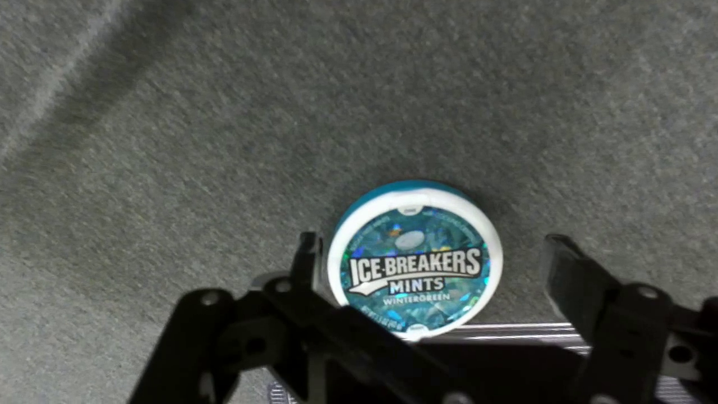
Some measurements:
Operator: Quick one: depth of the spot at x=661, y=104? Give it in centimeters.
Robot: 17.2 centimeters
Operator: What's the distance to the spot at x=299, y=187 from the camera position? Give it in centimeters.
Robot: 18.5 centimeters
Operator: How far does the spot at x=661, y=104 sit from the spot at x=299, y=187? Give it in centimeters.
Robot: 15.7 centimeters
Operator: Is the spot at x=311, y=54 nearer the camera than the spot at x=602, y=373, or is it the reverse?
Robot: the spot at x=602, y=373
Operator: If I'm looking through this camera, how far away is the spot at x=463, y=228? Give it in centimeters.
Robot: 17.4 centimeters
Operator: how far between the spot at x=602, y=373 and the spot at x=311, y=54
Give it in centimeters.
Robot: 14.1 centimeters
